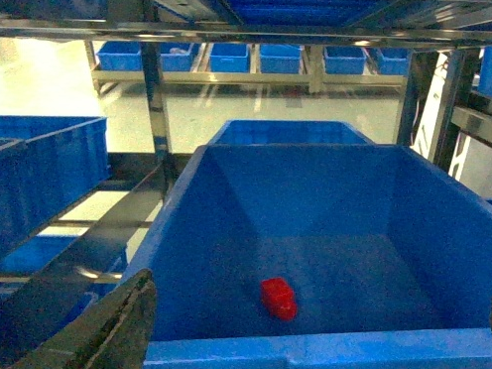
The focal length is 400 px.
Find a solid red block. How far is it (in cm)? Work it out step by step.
Position in the image: (277, 295)
Edge pixels: (273, 278), (283, 319)
Apparent span = √((283 - 273)² + (319 - 278)²) = 42 px
Actual span ≈ 5.5 cm
Distance = focal length × actual span / apparent span = 400 × 5.5 / 42 = 52.4 cm
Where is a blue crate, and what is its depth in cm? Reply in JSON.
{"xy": [394, 256], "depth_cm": 66.0}
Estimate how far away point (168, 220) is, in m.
0.38
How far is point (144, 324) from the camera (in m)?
0.09
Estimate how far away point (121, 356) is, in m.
0.08
